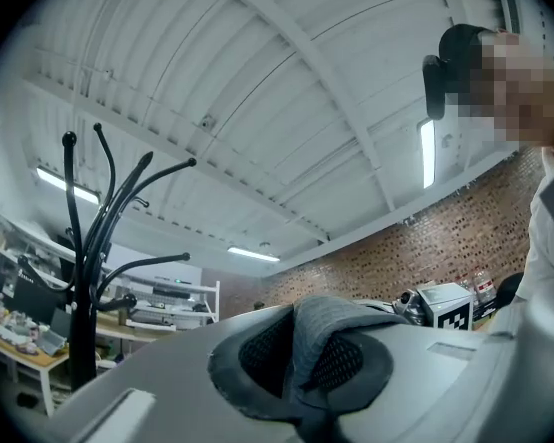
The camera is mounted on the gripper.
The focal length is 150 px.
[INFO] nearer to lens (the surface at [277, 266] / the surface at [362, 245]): surface at [362, 245]
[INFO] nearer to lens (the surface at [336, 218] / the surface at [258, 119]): surface at [258, 119]
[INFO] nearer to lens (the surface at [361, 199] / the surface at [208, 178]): surface at [208, 178]
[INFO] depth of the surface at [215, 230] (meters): 2.74
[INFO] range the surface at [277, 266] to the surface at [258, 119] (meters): 3.41
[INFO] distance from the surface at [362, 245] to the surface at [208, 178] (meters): 2.72
